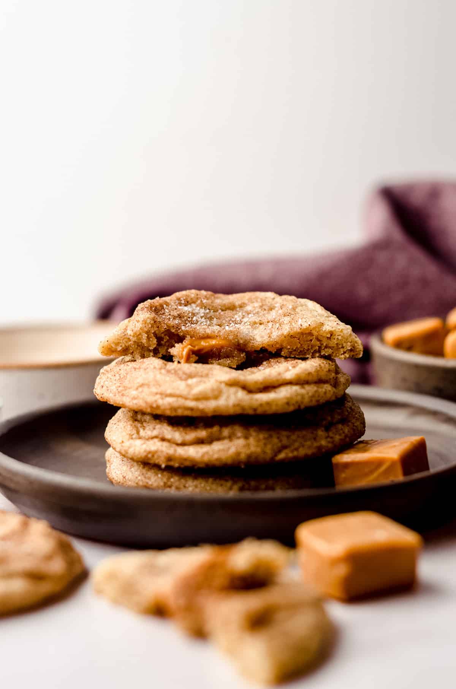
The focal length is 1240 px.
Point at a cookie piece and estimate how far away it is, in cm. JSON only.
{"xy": [231, 329], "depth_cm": 34.2}
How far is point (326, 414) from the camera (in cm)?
32.4
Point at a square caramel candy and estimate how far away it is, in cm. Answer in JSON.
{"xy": [357, 554], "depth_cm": 27.0}
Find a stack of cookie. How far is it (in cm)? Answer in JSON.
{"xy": [227, 391], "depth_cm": 30.6}
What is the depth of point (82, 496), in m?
0.293
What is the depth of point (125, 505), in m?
0.288
